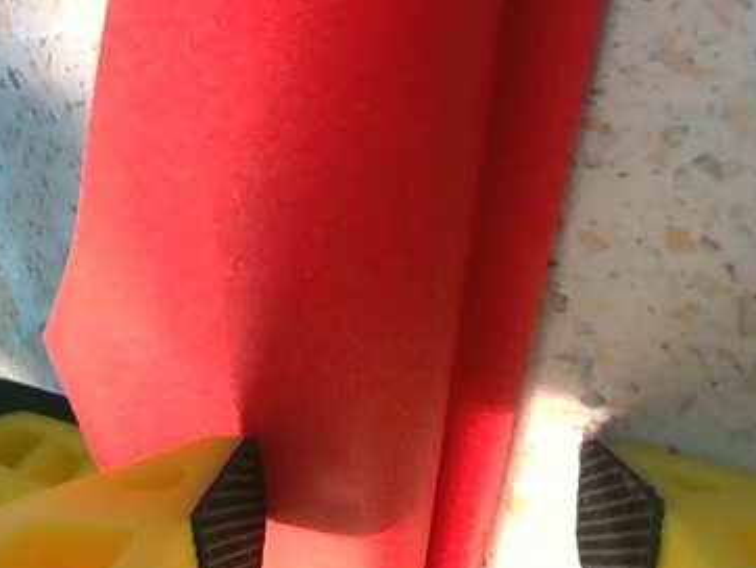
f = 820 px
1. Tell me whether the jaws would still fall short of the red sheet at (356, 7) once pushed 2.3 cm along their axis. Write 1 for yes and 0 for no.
0
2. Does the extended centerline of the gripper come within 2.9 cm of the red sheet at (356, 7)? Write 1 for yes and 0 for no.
0
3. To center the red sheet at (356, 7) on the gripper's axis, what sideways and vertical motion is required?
0.8 cm to the left, then 5.1 cm up
